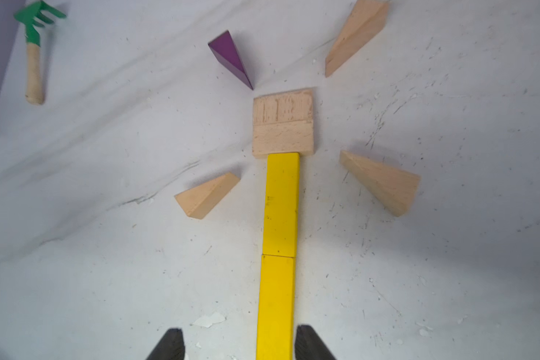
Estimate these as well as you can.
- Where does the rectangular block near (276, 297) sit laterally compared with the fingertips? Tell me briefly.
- Should be 33 mm to the right.
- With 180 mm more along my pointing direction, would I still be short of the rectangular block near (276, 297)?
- nope
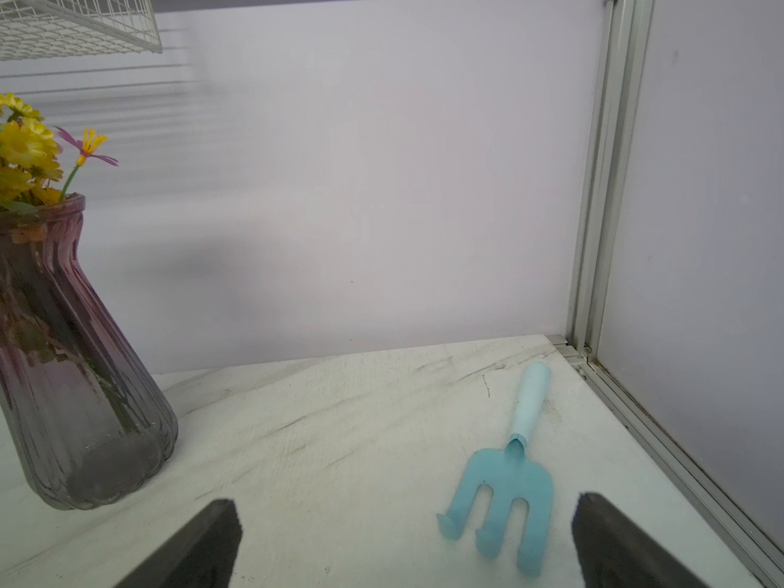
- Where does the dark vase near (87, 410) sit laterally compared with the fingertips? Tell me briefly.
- Should be 251 mm to the left.
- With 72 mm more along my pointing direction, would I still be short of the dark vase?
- yep
